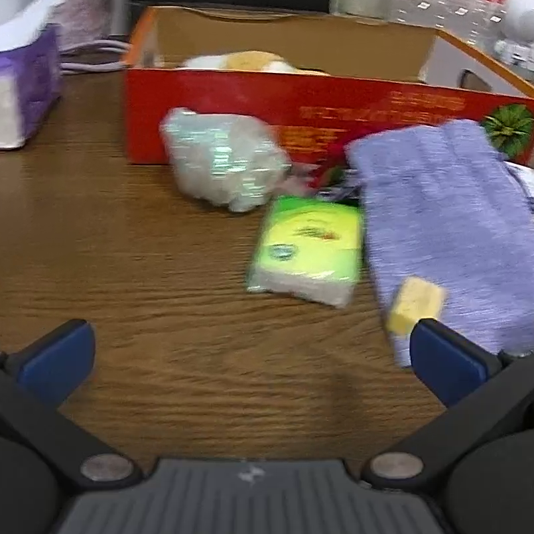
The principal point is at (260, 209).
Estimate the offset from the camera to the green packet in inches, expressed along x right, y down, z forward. (1.1, 0.8, 9.7)
